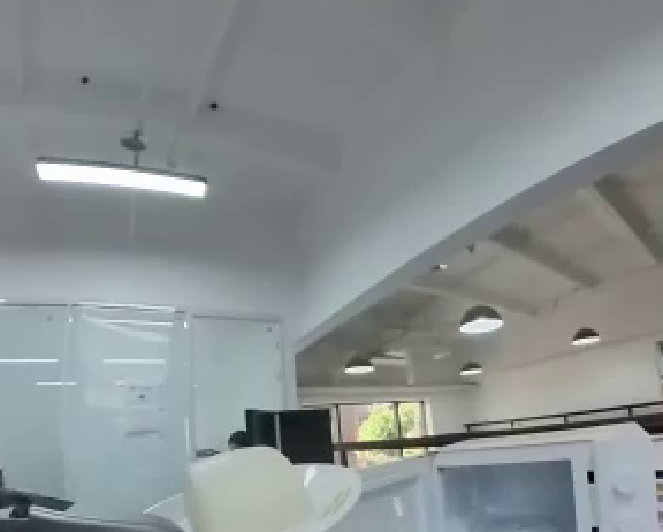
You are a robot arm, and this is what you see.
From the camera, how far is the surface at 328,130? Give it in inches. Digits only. 135.4
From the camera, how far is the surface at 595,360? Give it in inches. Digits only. 168.9
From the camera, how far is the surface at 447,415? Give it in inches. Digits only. 202.1
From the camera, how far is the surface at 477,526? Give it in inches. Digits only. 23.3
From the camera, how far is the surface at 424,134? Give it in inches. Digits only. 101.7
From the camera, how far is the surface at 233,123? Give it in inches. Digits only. 131.2
